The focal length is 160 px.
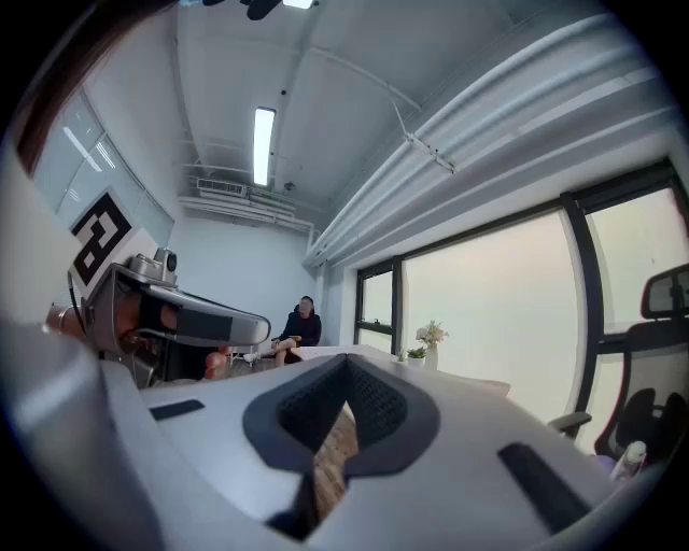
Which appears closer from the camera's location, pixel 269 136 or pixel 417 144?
pixel 417 144

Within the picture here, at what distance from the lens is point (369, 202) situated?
134.0 centimetres

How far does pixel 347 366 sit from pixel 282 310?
333.7 centimetres

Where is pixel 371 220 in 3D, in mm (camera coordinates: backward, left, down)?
(-1563, -222, -556)

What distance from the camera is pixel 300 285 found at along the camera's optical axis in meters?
3.332

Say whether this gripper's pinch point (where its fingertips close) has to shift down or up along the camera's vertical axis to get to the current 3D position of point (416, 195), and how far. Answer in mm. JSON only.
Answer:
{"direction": "up", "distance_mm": 686}

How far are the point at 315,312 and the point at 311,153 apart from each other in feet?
9.131

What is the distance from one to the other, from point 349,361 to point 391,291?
202.9 centimetres

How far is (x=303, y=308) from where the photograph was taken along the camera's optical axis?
225.5 cm

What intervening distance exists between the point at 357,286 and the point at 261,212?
2326mm

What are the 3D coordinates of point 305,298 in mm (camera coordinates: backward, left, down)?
(-2298, 644, 330)

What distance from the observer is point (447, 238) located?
4.490ft

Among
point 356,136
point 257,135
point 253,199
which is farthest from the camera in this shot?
point 253,199

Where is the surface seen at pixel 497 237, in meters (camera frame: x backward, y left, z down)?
(-0.998, -1.163, -0.304)

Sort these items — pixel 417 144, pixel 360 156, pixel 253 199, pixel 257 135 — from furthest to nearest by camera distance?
1. pixel 253 199
2. pixel 360 156
3. pixel 257 135
4. pixel 417 144

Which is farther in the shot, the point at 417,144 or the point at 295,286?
the point at 295,286

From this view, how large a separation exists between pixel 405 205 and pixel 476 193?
1.909 ft

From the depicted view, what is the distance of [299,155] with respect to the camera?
6.923 feet

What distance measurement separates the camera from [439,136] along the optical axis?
64.7cm

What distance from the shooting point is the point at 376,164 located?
76.00 inches

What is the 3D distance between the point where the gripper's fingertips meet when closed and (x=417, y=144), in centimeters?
106.3

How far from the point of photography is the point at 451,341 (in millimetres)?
1237

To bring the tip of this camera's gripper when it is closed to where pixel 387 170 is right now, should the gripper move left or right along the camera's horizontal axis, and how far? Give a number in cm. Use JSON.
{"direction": "right", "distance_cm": 25.8}

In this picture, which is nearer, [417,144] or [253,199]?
[417,144]

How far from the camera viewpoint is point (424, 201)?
49.09 inches

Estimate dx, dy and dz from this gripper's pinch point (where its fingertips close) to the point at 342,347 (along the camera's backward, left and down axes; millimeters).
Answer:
(-1424, 60, 651)

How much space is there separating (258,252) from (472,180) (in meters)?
3.494
